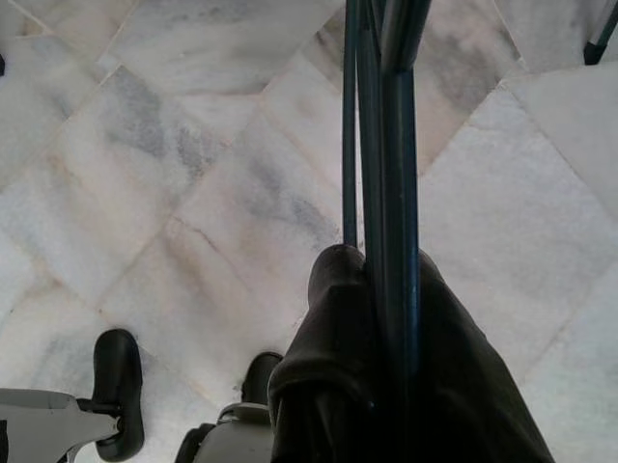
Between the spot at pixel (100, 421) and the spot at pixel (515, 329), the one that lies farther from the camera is the spot at pixel (515, 329).
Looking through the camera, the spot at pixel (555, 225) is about sixty-three centimetres away.
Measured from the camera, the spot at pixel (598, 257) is sixty-three centimetres away.
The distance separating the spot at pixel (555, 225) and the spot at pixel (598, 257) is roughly eight centimetres.
